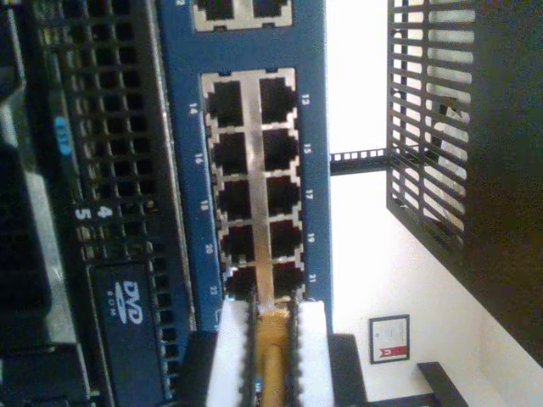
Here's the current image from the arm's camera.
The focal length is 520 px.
Q1. Tell me how far into the scene the port block at <254, 178> sits, measured from the camera.
A1. Looks like 150 millimeters.

Q2. What's the distance from my viewpoint to the spot at <402, 301>?
A2. Looks like 3111 millimeters.

Q3. What depth would a depth sensor at the camera report for the black perforated panel at <93, 127>?
A3. 128 millimeters.

Q4. Give the depth of the spot at <349, 64> relative to the camera.
A4. That's 1066 millimeters.

Q5. Estimate the camera's range to the spot at <421, 259>.
A5. Looks like 3013 millimeters.

Q6. depth of the spot at <361, 316>
A6. Its depth is about 3116 millimeters.

Q7. Where along the depth axis is the spot at <171, 157>, counting from the camera?
A7. Close to 136 millimeters.

